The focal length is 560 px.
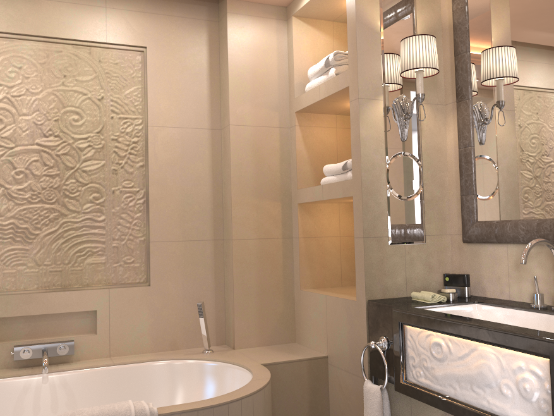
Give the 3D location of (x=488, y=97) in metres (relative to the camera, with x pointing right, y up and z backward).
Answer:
(0.94, 0.49, -2.48)

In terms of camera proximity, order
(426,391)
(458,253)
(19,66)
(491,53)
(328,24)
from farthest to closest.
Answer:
(328,24) → (19,66) → (458,253) → (491,53) → (426,391)

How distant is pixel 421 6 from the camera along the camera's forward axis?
108 inches

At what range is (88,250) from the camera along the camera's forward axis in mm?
2961

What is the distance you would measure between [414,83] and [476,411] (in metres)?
1.53

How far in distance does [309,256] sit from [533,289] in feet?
4.10

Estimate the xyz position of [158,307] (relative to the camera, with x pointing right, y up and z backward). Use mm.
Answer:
(-649, -544, -3067)

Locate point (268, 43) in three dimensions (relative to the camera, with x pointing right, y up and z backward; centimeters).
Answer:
(-5, 95, -324)

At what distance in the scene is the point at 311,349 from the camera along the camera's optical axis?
301 cm

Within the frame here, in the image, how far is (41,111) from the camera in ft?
9.53

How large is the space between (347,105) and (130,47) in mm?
1240

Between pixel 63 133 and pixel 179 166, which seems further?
pixel 179 166

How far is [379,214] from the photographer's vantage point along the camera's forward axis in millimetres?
2586

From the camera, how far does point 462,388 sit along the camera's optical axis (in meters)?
1.93

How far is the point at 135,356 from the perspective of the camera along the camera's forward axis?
2955 millimetres

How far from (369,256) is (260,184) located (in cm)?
89

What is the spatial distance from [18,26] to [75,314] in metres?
1.51

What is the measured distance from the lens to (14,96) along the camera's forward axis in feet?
9.37

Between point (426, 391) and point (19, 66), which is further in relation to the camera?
point (19, 66)

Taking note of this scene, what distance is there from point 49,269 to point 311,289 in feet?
4.58

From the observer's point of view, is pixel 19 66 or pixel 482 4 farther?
pixel 19 66

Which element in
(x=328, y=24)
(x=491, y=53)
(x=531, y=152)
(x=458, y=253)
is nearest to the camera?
(x=531, y=152)

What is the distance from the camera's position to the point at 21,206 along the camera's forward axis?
2.85 meters
